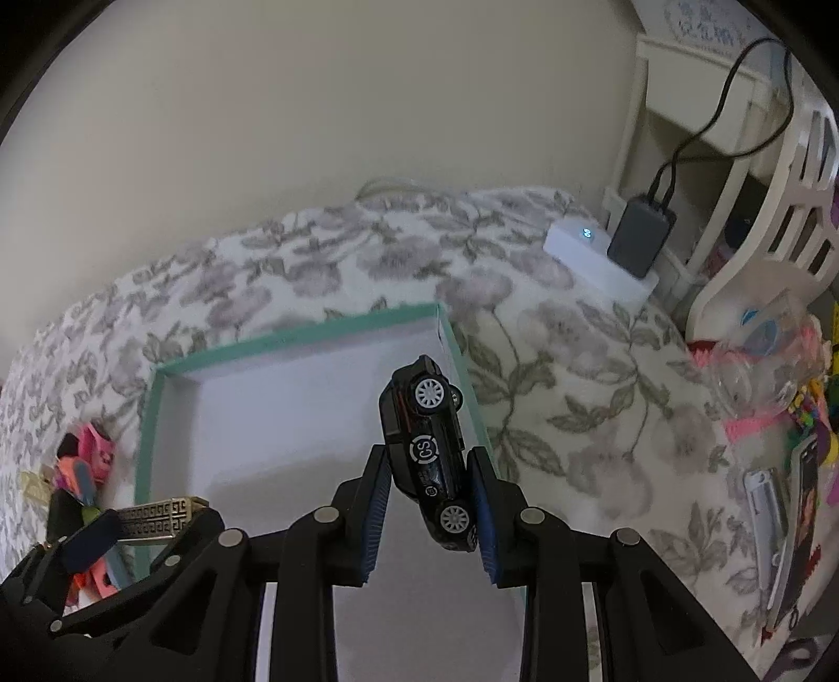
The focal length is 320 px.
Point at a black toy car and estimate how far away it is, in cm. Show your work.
Position in the image: (418, 406)
Endpoints: (390, 458), (462, 451)
Size in pixels = sqrt((462 - 390)^2 + (458 - 451)^2) = 72 px
Real size: about 2.6 cm
Distance = focal length * real size / size in pixels = 320 * 2.6 / 72 = 11.6 cm
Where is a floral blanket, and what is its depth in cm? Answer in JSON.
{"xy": [601, 417], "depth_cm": 19.9}
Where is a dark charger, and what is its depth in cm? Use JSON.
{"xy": [645, 226], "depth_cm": 19.7}
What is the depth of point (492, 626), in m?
0.13
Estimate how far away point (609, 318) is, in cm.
24.9
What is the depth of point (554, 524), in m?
0.07
